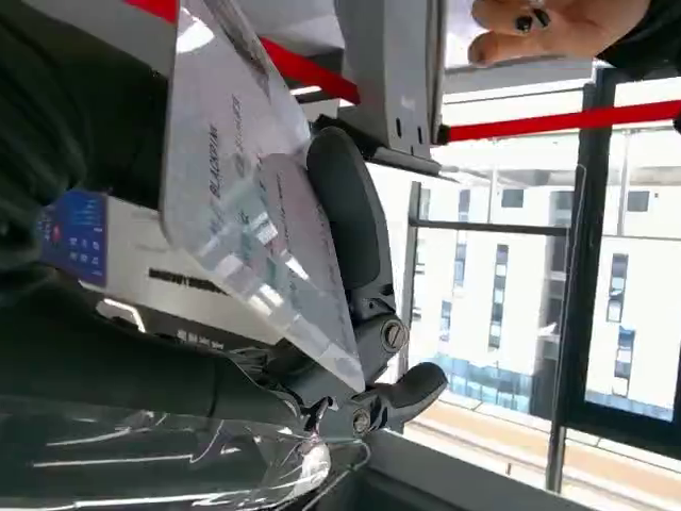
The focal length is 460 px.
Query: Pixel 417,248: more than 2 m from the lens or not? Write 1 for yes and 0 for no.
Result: 1
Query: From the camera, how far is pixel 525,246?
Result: 3.84 m
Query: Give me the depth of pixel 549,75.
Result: 3.25 m
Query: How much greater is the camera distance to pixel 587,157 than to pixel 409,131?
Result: 1.97 m
